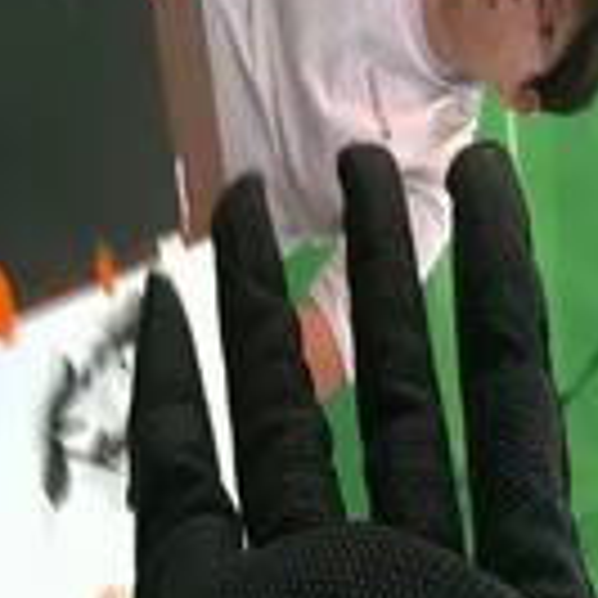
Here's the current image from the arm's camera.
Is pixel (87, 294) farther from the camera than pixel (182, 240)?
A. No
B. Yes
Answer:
A
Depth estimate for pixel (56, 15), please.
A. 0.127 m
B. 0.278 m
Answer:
B
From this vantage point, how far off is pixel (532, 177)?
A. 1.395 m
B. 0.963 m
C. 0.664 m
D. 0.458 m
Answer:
A
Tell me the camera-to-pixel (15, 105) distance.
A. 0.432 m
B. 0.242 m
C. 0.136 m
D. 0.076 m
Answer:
B
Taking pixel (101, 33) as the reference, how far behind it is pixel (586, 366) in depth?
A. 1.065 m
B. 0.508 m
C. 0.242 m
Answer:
A
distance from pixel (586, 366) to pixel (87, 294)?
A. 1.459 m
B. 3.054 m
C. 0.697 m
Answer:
A
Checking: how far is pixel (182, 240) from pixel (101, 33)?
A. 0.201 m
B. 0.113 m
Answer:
B
